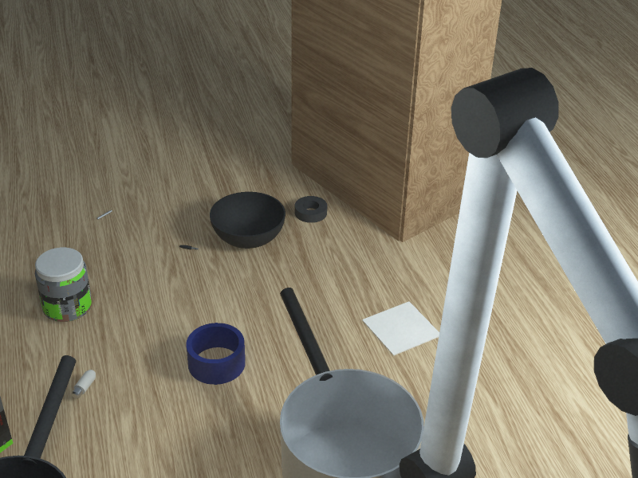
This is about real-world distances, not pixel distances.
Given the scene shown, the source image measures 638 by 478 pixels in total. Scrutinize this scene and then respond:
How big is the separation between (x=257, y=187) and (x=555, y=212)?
1175 mm

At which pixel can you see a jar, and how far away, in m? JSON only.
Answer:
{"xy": [63, 284], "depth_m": 1.587}

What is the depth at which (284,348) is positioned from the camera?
5.252 feet

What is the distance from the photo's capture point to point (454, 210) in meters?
1.897

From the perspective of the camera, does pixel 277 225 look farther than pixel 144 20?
No

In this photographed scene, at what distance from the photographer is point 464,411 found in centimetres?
112.4

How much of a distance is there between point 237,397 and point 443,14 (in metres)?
0.709

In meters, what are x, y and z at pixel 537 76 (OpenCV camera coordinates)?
(0.199, -0.149, 0.875)

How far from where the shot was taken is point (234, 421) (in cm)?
147.4

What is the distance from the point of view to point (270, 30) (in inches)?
100.22

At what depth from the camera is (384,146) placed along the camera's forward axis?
1.755m

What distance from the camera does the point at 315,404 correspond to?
4.680 ft

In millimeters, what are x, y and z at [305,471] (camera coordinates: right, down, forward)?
(-19, 310, 1276)

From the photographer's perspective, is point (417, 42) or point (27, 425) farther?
point (417, 42)

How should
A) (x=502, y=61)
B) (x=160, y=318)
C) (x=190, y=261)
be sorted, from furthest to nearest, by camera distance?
(x=502, y=61)
(x=190, y=261)
(x=160, y=318)

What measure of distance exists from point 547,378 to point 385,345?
26.9 cm

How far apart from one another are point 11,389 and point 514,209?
101.5 centimetres

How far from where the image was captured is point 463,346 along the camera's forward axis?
41.24 inches
